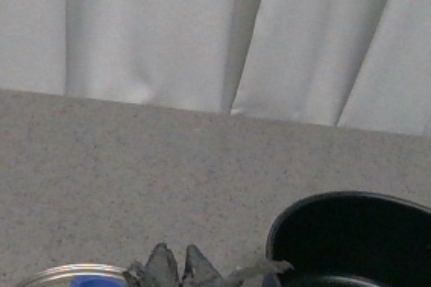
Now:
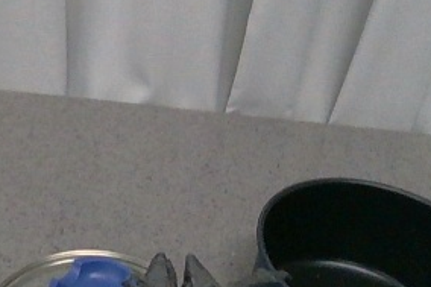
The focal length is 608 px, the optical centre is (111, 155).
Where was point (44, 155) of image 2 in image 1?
[42, 159]
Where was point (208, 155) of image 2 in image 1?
[213, 160]
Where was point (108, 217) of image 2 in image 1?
[108, 227]
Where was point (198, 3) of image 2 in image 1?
[203, 1]
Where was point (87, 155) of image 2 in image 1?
[87, 160]
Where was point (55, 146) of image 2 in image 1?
[53, 150]
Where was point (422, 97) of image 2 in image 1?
out of view
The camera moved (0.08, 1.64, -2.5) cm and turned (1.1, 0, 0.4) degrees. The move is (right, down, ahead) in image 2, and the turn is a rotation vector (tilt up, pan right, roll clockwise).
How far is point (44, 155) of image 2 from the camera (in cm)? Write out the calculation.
Same point in image 1: (42, 159)
Lens distortion: small
With the camera's turn undone = (42, 159) rotated by (-1.1, 0, -0.4) degrees = (42, 171)
Disparity in y = 171 - 155 = 16 px
Pixels from centre = 171 - 155 = 16 px
Depth = (focal length * move down - pixels from centre * move ahead) / disparity = (608 * 1.64 - 16 * (-2.5)) / 16 = (997.12 - (-40)) / 16 = 1037.12 / 16 = 64.8 cm
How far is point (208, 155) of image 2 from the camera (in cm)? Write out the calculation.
Same point in image 1: (213, 160)
Lens distortion: small
With the camera's turn undone = (213, 160) rotated by (-1.1, 0, -0.4) degrees = (213, 171)
Disparity in y = 171 - 155 = 16 px
Pixels from centre = 171 - 155 = 16 px
Depth = (focal length * move down - pixels from centre * move ahead) / disparity = (608 * 1.64 - 16 * (-2.5)) / 16 = (997.12 - (-40)) / 16 = 1037.12 / 16 = 64.8 cm
